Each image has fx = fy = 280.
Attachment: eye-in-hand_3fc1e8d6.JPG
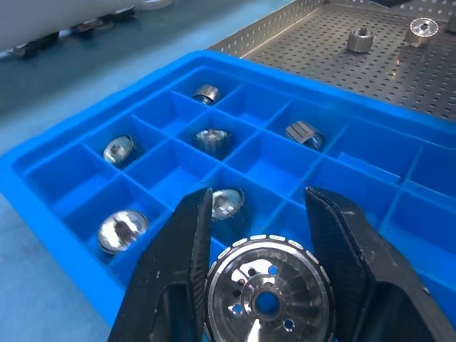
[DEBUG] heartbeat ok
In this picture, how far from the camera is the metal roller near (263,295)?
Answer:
Somewhere near 0.081 m.
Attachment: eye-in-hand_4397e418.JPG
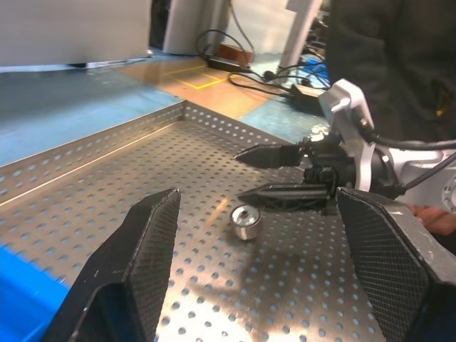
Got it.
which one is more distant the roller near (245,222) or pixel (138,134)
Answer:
Pixel (138,134) sits farther back.
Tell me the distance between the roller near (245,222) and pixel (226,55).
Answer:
Just about 0.902 m.
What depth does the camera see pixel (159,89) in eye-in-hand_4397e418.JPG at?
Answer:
Around 0.651 m.
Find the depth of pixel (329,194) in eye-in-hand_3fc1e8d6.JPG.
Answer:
Estimated at 0.090 m.
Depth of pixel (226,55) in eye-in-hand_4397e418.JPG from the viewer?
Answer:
Pixel (226,55) in eye-in-hand_4397e418.JPG sits about 1.058 m away.
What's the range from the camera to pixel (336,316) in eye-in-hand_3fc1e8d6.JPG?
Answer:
I'd estimate 0.075 m.
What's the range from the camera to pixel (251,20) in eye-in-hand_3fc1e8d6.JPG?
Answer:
0.527 m, roughly.
